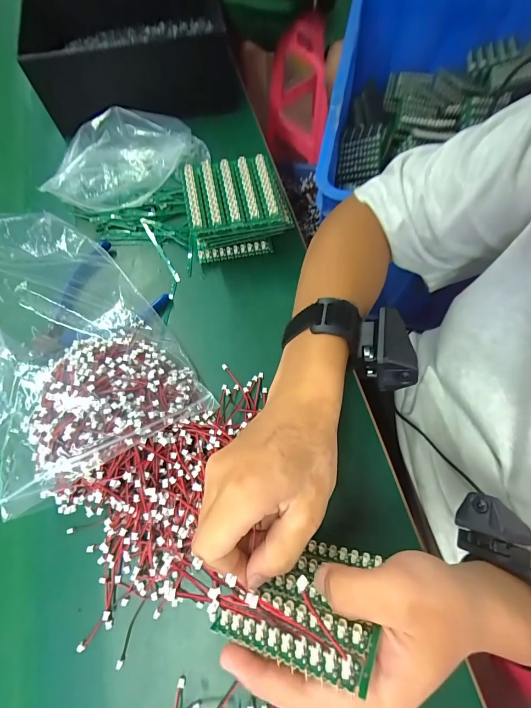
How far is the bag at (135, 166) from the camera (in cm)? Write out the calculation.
Opposite edges: (60, 200), (179, 119)
True size ≈ 15.9 cm
Size in pixels = sqrt((179 - 60)^2 + (200 - 119)^2) = 144 px
Focal length ≈ 320 px
Depth = focal length * true size / size in pixels = 320 * 15.9 / 144 = 35.3 cm
